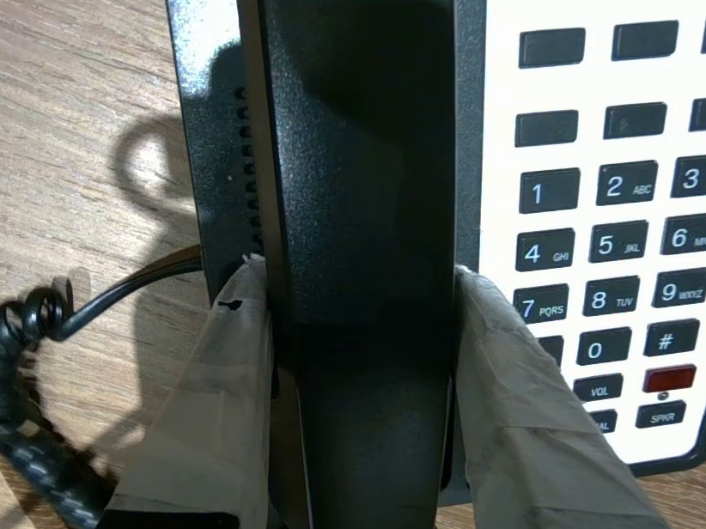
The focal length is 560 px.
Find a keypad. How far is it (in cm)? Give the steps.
Pixel: (617, 241)
Edges: (591, 244), (646, 238)
Apparent size = √((646 − 591)² + (244 − 238)²) = 55 px
Physical size ≈ 1.6 cm
Depth = focal length × physical size / apparent size = 560 × 1.6 / 55 = 16.3 cm
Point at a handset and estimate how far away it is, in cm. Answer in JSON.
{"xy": [360, 250], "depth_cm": 12.2}
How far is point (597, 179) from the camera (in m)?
0.14
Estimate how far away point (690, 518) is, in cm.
23.0
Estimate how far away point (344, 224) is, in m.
0.12
